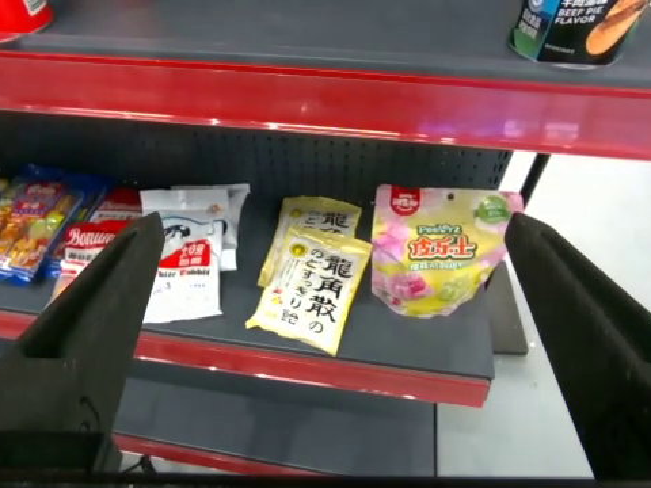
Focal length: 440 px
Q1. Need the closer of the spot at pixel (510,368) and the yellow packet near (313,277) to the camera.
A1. Going with the yellow packet near (313,277).

